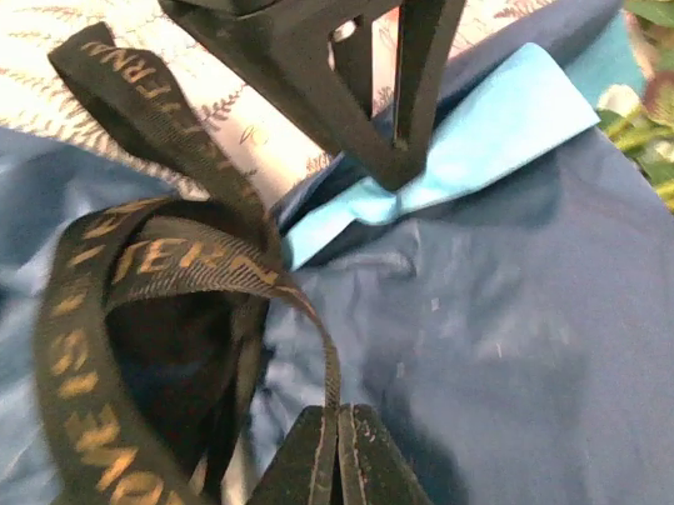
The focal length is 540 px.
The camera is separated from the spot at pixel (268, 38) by eleven centimetres.
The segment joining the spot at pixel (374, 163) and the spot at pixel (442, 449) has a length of eight centimetres.
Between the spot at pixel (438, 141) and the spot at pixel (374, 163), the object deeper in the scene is the spot at pixel (438, 141).
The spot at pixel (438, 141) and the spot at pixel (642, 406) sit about ten centimetres from each other.
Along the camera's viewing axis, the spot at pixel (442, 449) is sixteen centimetres out.
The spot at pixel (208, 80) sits twenty-two centimetres from the camera.
